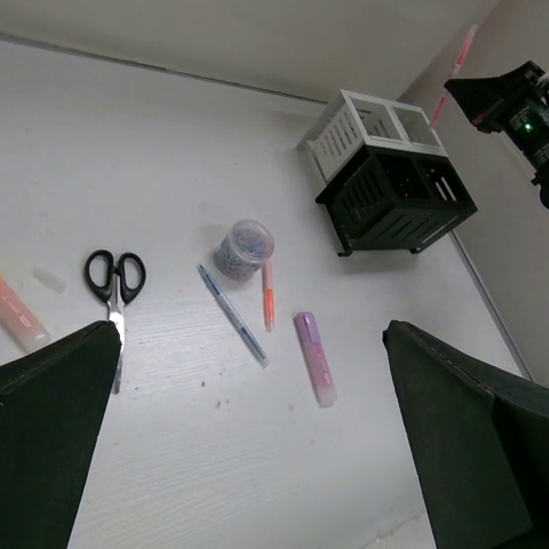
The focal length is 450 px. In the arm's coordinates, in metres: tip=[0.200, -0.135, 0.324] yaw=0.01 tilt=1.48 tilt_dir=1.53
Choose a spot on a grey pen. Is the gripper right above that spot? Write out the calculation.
Grey pen: pixel (212, 285)
Spot straight below the gripper: (100, 479)
Error right in the picture ≈ 0.087 m
Error up in the picture ≈ 0.223 m
Picture right, in the arm's axes = (cos(yaw), sin(yaw)) = (cos(0.01), sin(0.01)) = (1.000, 0.010)
Picture up, in the arm's axes = (-sin(yaw), cos(yaw)) = (-0.010, 1.000)
Move = error right * picture right + error up * picture up = 0.087 * (1.000, 0.010) + 0.223 * (-0.010, 1.000) = (0.085, 0.224) m
Goal = tip + move = (0.200, -0.135) + (0.085, 0.224) = (0.285, 0.089) m
Distance to move = sqrt(0.085^2 + 0.224^2) = 0.240 m
Lined up (within 0.02 m)? 0.240 >= 0.02, so no
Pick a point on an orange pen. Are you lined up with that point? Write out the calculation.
Orange pen: pixel (268, 286)
Spot straight below the gripper: (100, 479)
Error right in the picture ≈ 0.162 m
Error up in the picture ≈ 0.242 m
Picture right, in the arm's axes = (cos(yaw), sin(yaw)) = (cos(0.01), sin(0.01)) = (1.000, 0.010)
Picture up, in the arm's axes = (-sin(yaw), cos(yaw)) = (-0.010, 1.000)
Move = error right * picture right + error up * picture up = 0.162 * (1.000, 0.010) + 0.242 * (-0.010, 1.000) = (0.160, 0.244) m
Goal = tip + move = (0.200, -0.135) + (0.160, 0.244) = (0.360, 0.109) m
Distance to move = sqrt(0.160^2 + 0.244^2) = 0.292 m
Lined up (within 0.02 m)? 0.292 >= 0.02, so no
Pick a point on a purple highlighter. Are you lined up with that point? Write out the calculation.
Purple highlighter: pixel (305, 323)
Spot straight below the gripper: (100, 479)
Error right in the picture ≈ 0.214 m
Error up in the picture ≈ 0.199 m
Picture right, in the arm's axes = (cos(yaw), sin(yaw)) = (cos(0.01), sin(0.01)) = (1.000, 0.010)
Picture up, in the arm's axes = (-sin(yaw), cos(yaw)) = (-0.010, 1.000)
Move = error right * picture right + error up * picture up = 0.214 * (1.000, 0.010) + 0.199 * (-0.010, 1.000) = (0.212, 0.201) m
Goal = tip + move = (0.200, -0.135) + (0.212, 0.201) = (0.412, 0.066) m
Distance to move = sqrt(0.212^2 + 0.201^2) = 0.292 m
Lined up (within 0.02 m)? 0.292 >= 0.02, so no
